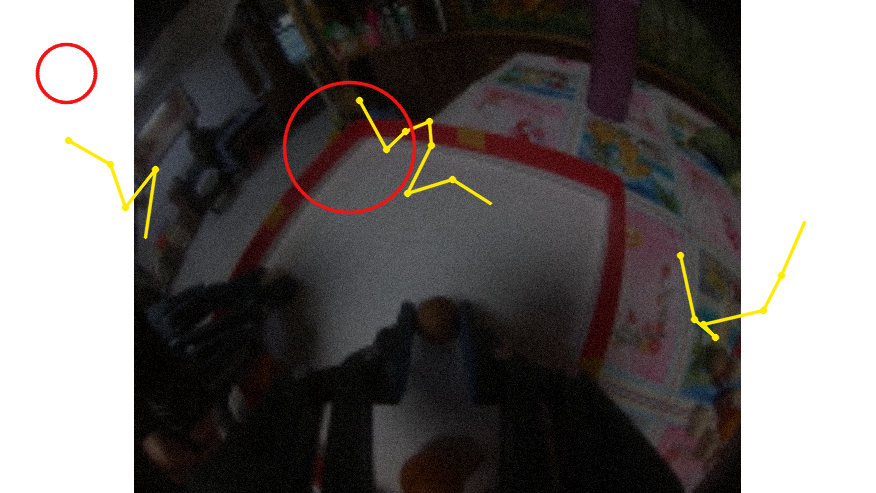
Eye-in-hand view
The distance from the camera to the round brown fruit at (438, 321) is 11.0 centimeters.
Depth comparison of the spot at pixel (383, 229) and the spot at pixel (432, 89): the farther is the spot at pixel (432, 89).
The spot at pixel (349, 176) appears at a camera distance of 20.7 centimeters.
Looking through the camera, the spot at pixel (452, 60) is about 94.9 centimeters away.
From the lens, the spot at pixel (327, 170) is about 20.9 centimeters away.
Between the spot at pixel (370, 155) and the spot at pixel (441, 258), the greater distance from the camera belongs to the spot at pixel (370, 155).
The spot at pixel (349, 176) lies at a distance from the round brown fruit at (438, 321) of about 16.6 centimeters.
